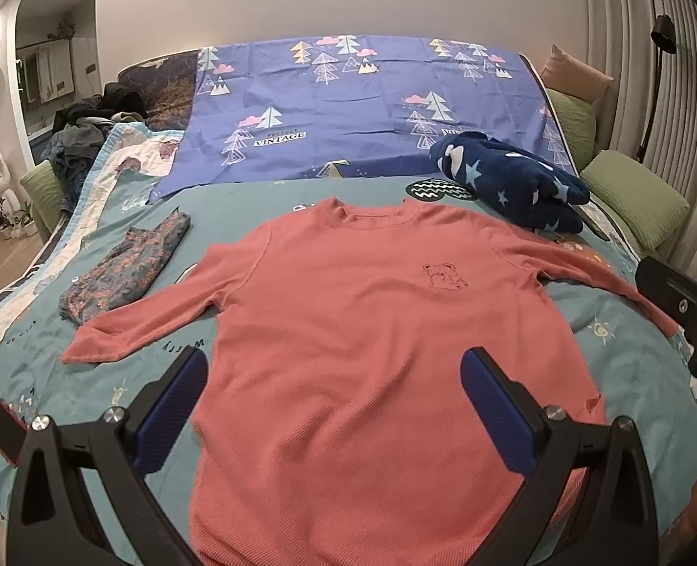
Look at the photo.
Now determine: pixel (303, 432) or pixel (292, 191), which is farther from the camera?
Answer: pixel (292, 191)
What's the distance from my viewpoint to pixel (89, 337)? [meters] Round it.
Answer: 0.33
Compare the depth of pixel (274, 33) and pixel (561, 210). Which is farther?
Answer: pixel (274, 33)
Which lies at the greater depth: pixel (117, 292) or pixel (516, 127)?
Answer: pixel (516, 127)
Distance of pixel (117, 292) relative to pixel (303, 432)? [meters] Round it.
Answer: 0.42
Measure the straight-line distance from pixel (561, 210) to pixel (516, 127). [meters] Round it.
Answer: 0.71
